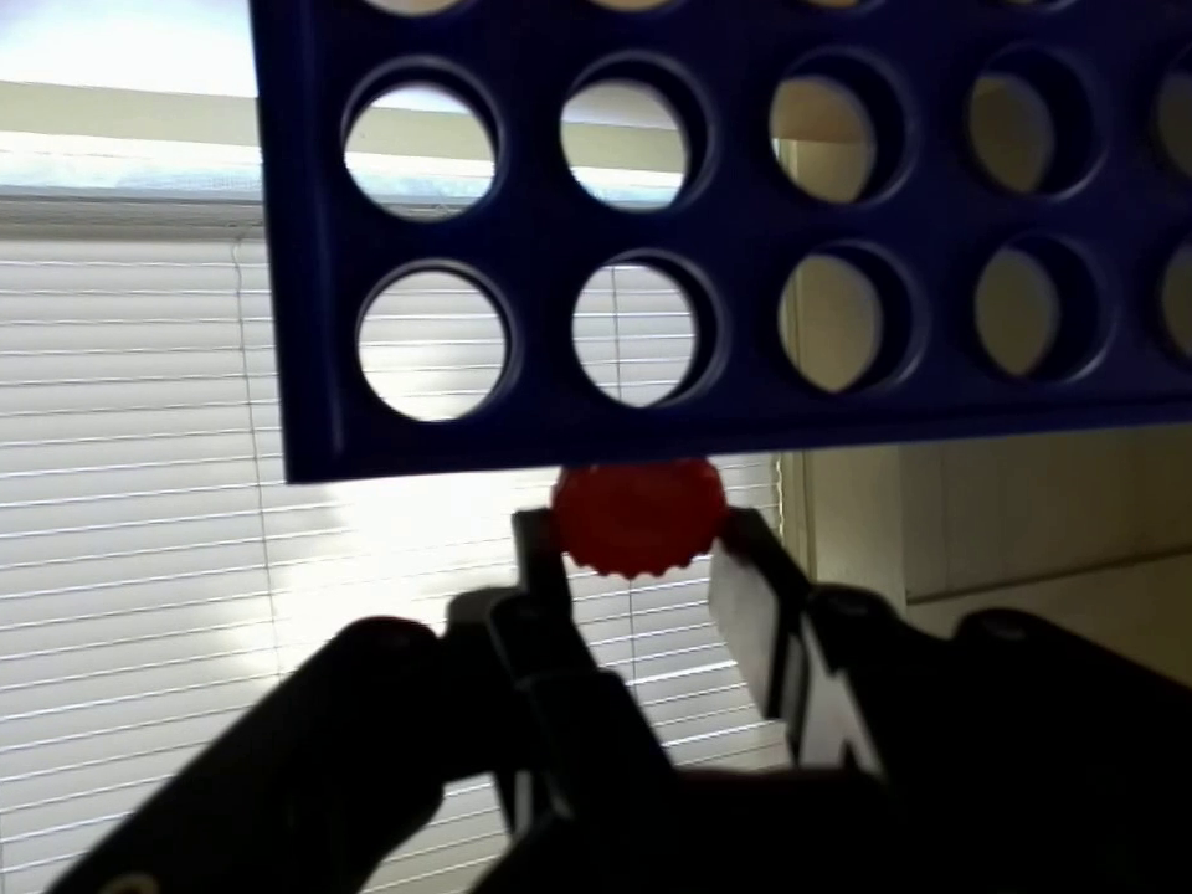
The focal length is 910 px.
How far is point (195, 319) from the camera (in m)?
0.694
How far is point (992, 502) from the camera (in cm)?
92.5
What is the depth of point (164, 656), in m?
0.686
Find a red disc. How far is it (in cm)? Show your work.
Location: (640, 513)
Endpoints: (554, 527), (726, 513)
Size in pixels = sqrt((726 - 554)^2 + (527 - 513)^2) = 173 px
Actual size: about 3.0 cm
Distance from the camera = focal length * actual size / size in pixels = 910 * 3.0 / 173 = 15.8 cm
